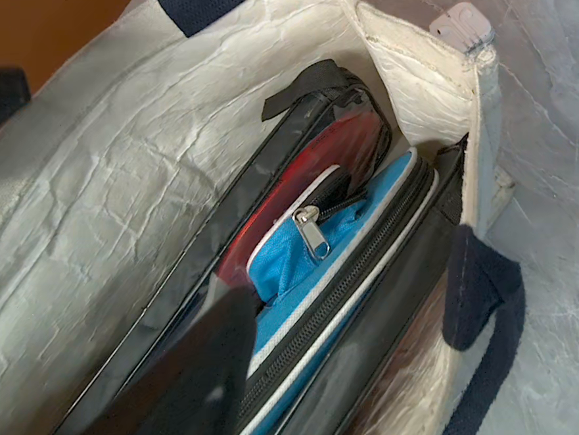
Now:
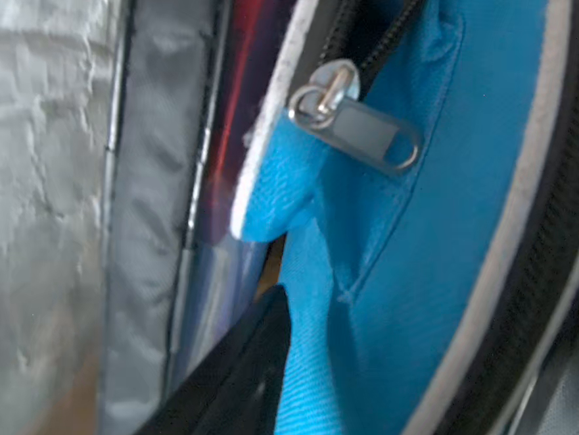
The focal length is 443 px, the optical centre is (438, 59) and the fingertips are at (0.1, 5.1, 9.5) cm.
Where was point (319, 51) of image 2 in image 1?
[309, 202]
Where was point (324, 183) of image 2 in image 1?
[291, 248]
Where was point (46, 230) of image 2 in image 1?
[152, 267]
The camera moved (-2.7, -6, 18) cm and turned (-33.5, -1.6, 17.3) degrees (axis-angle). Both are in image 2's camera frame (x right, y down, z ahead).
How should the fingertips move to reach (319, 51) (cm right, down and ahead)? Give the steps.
In image 1: (309, 202)
Lens distortion: small, but non-square pixels can throw off triangulation
Depth: about 9.7 cm
Right of the camera = (x - centre x) * depth / focal length = (319 - 438) * 9.7 / 443 = -2.6 cm
Down from the camera = (y - centre y) * depth / focal length = (51 - 59) * 9.7 / 443 = -0.2 cm
From the fingertips = (right, down, depth) - fingertips = (-2.6, -0.2, 9.7) - (0.1, 5.1, 9.5) = (-2.7, -5.3, 0.2) cm
Is that point where the fingertips would close? no
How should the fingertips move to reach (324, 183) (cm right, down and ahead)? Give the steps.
In image 1: (291, 248)
Lens distortion: small, but non-square pixels can throw off triangulation
Depth: about 10.5 cm
Right of the camera: about -2.7 cm
Down from the camera: about 2.7 cm
From the fingertips = (right, down, depth) - fingertips = (-2.7, 2.7, 10.5) - (0.1, 5.1, 9.5) = (-2.8, -2.4, 1.0) cm
Is that point where the fingertips would close? no
